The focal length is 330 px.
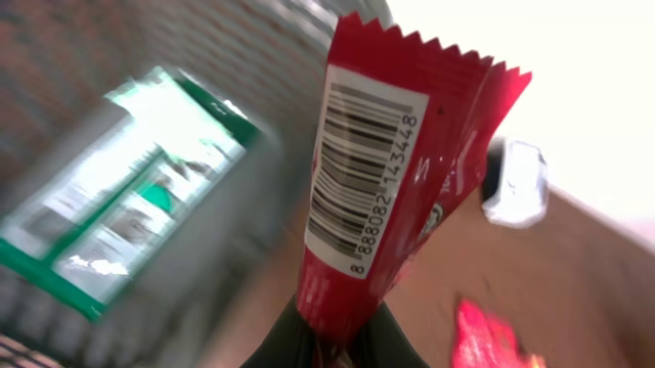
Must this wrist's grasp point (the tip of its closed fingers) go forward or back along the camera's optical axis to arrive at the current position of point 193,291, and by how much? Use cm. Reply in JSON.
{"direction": "forward", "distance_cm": 28.9}

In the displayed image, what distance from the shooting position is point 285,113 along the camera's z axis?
1.707ft

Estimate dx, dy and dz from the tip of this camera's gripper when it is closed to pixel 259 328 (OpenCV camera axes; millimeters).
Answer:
(-88, 149, 322)

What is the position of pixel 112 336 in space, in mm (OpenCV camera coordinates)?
(-227, 159, 342)

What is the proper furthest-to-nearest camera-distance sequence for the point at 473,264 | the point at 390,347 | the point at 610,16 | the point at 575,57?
the point at 473,264
the point at 575,57
the point at 610,16
the point at 390,347

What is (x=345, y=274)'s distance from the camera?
66mm

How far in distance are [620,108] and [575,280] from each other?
0.320m

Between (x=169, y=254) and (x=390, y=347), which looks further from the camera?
(x=169, y=254)

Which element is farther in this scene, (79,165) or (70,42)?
(79,165)

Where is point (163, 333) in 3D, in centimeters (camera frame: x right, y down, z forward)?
(-18.4, 16.5, 36.3)

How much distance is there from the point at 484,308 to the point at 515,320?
0.202 ft

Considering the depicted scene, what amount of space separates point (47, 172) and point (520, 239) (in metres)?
0.725

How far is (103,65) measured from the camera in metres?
0.380

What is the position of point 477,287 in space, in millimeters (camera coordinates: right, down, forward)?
(243, 171, 546)

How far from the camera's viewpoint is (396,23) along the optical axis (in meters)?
0.538

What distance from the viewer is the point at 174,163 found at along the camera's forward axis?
41.0 centimetres

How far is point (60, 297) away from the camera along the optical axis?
337 millimetres

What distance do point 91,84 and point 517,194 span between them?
24.97 inches

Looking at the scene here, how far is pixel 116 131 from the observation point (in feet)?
1.344

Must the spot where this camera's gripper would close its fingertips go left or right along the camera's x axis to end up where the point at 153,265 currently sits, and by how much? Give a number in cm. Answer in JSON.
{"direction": "left", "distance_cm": 20.0}

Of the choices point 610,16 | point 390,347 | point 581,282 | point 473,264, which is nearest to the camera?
point 390,347

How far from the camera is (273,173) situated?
0.481 m

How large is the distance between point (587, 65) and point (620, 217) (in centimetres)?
38.4

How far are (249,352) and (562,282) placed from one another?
567 millimetres

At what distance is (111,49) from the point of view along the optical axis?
377 mm

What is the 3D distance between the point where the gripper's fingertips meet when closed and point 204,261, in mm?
343

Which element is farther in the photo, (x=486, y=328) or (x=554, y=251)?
(x=554, y=251)
